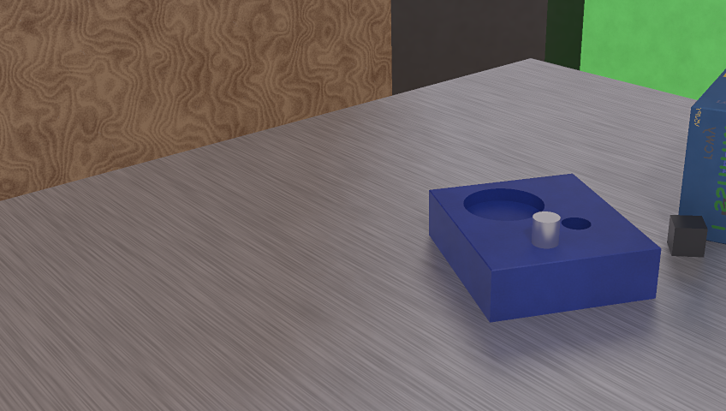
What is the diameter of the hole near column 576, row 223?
About 1.5 cm.
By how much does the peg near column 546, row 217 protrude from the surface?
About 1.4 cm.
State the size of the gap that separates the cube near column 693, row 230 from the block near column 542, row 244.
About 3.2 cm.
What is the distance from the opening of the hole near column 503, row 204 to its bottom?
About 0.8 cm.
